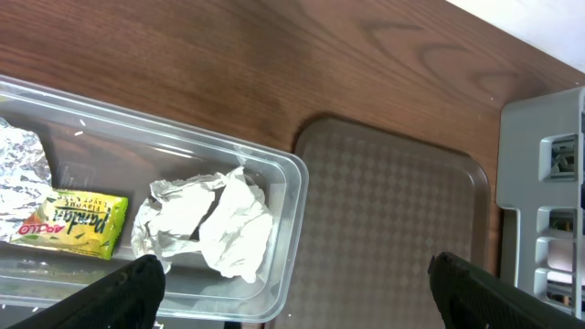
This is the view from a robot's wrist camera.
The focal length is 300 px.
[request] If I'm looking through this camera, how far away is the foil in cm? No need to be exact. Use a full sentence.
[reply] The distance between the camera and the foil comes out to 25 cm.
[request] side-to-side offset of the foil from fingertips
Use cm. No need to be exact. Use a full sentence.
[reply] The left/right displacement of the foil relative to the tool tip is 23 cm to the left.
